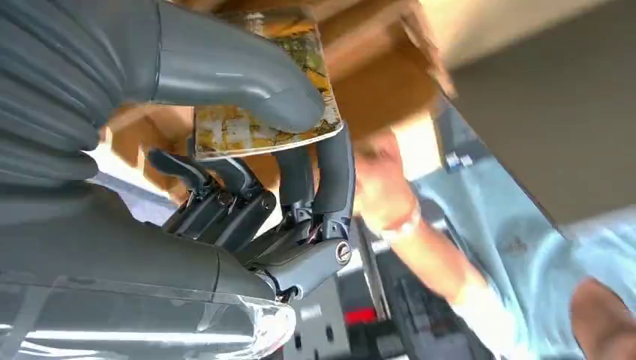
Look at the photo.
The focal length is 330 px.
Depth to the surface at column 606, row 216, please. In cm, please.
That's 15.7 cm.
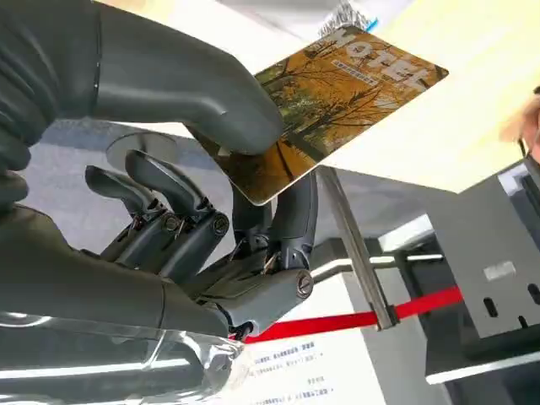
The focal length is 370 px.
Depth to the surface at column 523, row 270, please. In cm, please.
That's 86.1 cm.
